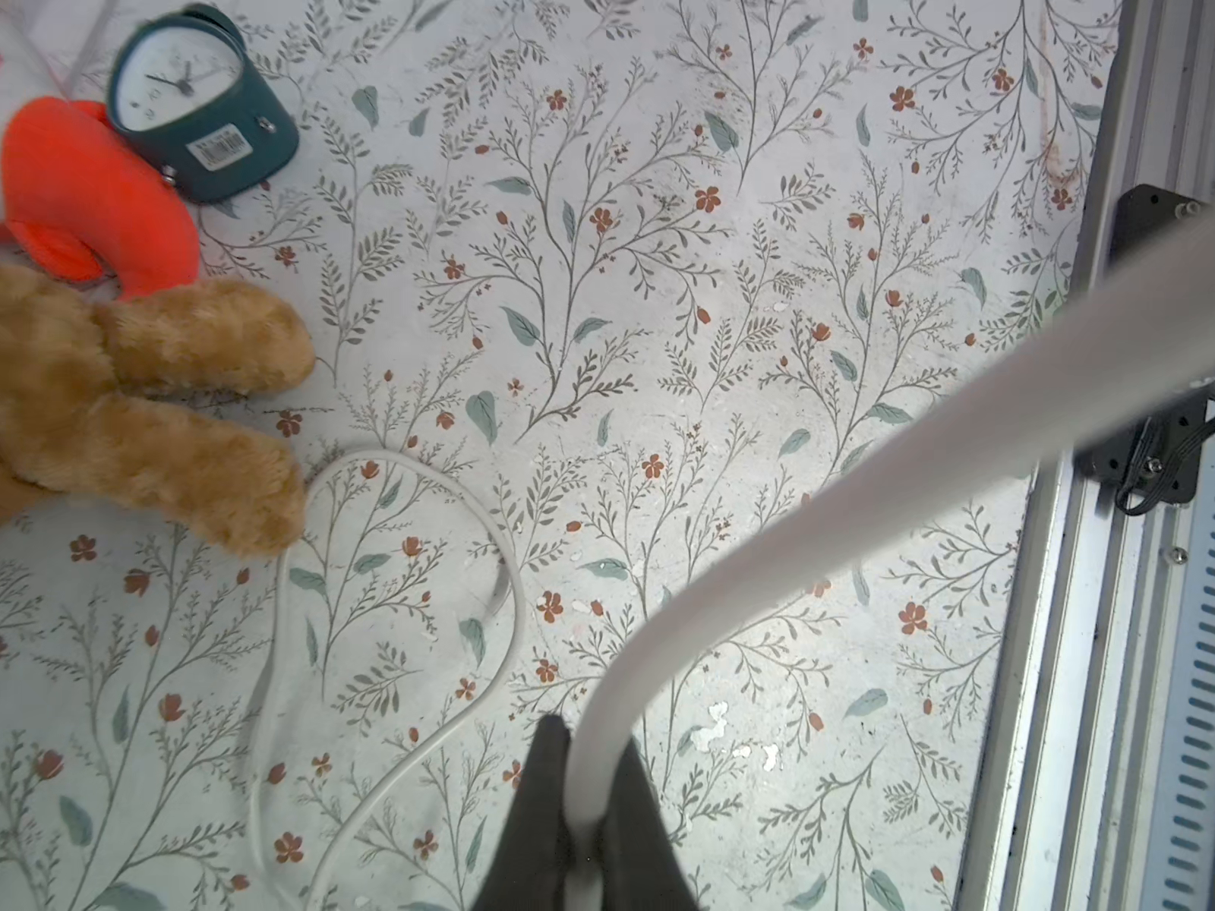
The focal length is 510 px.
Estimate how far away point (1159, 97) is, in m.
0.369
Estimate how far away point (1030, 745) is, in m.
0.314
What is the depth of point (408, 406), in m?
0.331
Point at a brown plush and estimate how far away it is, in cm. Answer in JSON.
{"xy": [25, 365], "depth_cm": 23.5}
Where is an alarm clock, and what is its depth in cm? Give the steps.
Position in the image: (197, 115)
Endpoints: (129, 145), (256, 70)
Apparent span = √((256 − 129)² + (145 − 70)²) = 147 px
Real span ≈ 8.3 cm
Depth = focal length × real span / apparent span = 510 × 8.3 / 147 = 28.8 cm
